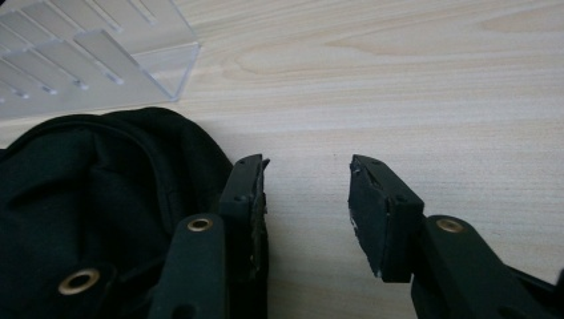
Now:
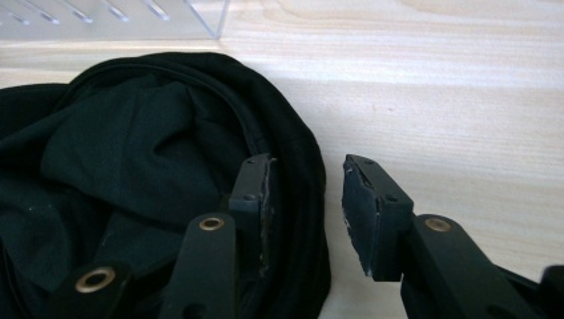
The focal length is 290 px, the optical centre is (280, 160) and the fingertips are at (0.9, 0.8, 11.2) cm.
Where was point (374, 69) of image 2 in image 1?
[334, 116]
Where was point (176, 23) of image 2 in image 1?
[134, 88]
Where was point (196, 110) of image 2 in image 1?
[97, 159]
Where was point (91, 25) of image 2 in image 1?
[55, 97]
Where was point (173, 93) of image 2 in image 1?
[72, 141]
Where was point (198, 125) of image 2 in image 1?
[93, 176]
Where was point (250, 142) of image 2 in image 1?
[162, 197]
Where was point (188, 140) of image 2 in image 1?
[70, 194]
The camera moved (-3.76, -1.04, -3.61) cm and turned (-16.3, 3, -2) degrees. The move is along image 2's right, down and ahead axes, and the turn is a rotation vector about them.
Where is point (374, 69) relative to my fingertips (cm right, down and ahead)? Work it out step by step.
Same point in image 1: (334, 116)
Lens distortion: small
Corrected for the turn = (334, 116) rotated by (16.3, -3, 2) degrees = (326, 28)
Parallax in x = 326 - 374 = -48 px
Pixels from centre = 326 - 280 = 46 px
Depth = (focal length * move right - pixels from centre * move ahead) / parallax = (290 * (-3.76) - 46 * (-3.61)) / (-48) = (-1090.4 - (-166.06)) / (-48) = -924.34 / (-48) = 19.3 cm
Right of the camera = (x - centre x) * depth / focal length = (374 - 280) * 19.3 / 290 = 6.3 cm
Down from the camera = (y - centre y) * depth / focal length = (69 - 160) * 19.3 / 290 = -6.1 cm
Offset = (right, down, depth) - fingertips = (6.3, -6.1, 19.3) - (0.9, 0.8, 11.2) = (5.4, -6.9, 8.1) cm
Between the fingers? no
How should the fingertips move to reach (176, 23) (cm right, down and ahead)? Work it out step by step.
Same point in image 1: (134, 88)
Lens distortion: small
Corrected for the turn = (134, 88) rotated by (16.3, -3, 2) degrees = (98, -20)
Parallax in x = 98 - 176 = -78 px
Pixels from centre = 98 - 280 = -182 px
Depth = (focal length * move right - pixels from centre * move ahead) / parallax = (290 * (-3.76) - (-182) * (-3.61)) / (-78) = (-1090.4 - 657.02) / (-78) = -1747.42 / (-78) = 22.4 cm
Right of the camera: about -8.2 cm
Down from the camera: about -10.7 cm
Offset = (right, down, depth) - fingertips = (-8.2, -10.7, 22.4) - (0.9, 0.8, 11.2) = (-9.1, -11.5, 11.2) cm
Between the fingers? no
